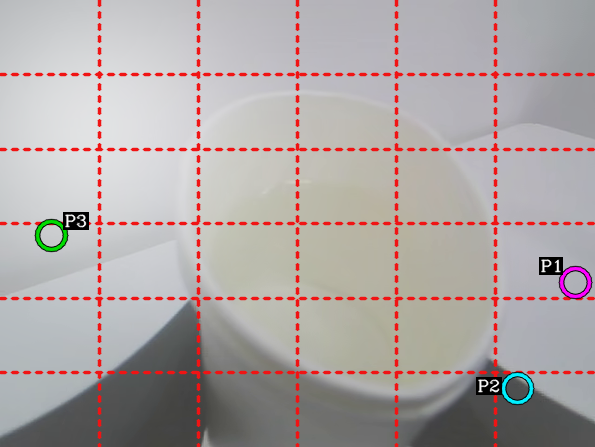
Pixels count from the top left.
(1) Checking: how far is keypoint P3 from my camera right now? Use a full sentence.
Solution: As far as I can tell, keypoint P3 is 29.6 centimetres from the camera.
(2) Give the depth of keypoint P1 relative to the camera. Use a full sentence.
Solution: In camera coordinates, keypoint P1 has a depth of 32.4 centimetres.
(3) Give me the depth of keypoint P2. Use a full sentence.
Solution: Relative to the camera, keypoint P2 sits at a depth of 7.6 centimetres.
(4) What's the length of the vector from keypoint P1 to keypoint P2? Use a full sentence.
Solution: A string stretched from keypoint P1 to keypoint P2 would measure 29.5 centimetres.
